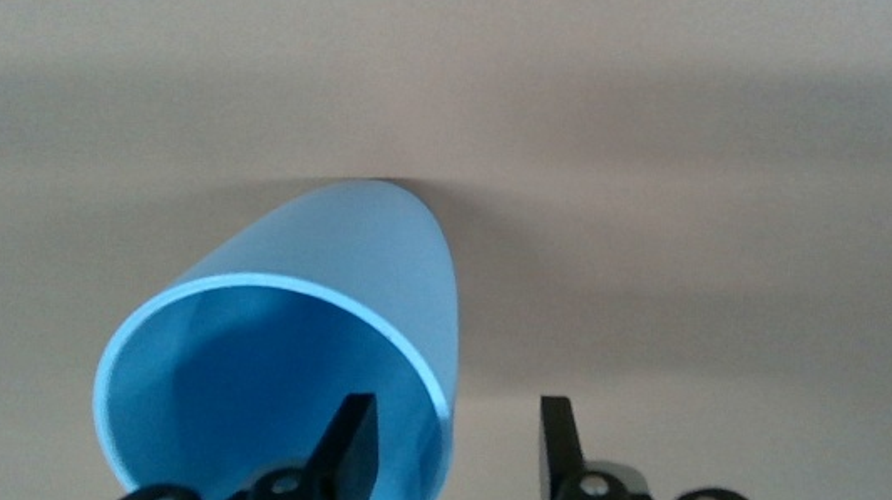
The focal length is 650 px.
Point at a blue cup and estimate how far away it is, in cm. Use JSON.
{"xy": [183, 413], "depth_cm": 16.4}
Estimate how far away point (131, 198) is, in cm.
23.4
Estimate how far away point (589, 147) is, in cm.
22.6
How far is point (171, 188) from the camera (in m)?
0.232
